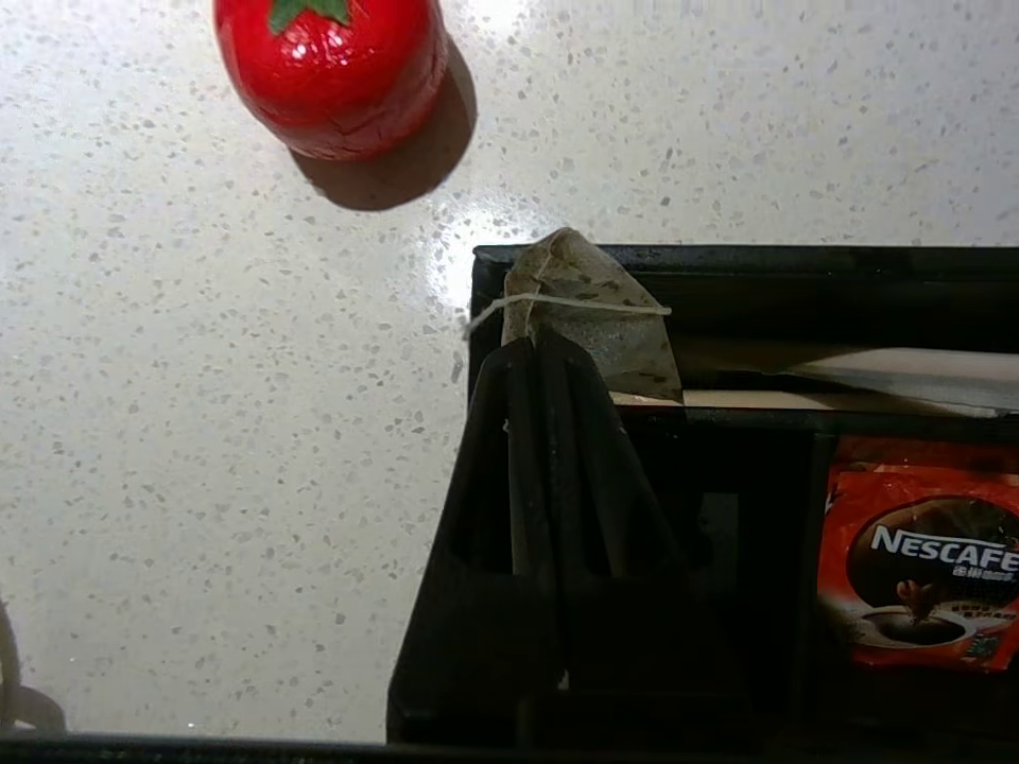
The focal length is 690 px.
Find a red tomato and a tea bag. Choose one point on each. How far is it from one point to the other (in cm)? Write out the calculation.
Red tomato: pixel (338, 81), depth ≈ 20.3 cm
Tea bag: pixel (574, 295), depth ≈ 14.7 cm
Offset across the image ≈ 9.4 cm
Depth offset = 20.3 - 14.7 = 5.6 cm
Distance = √(offset across the image² + depth offset²) = √(9.4² + 5.6²) = 10.9 cm
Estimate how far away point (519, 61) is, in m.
0.254
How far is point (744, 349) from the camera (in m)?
0.205
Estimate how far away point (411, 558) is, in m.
0.253
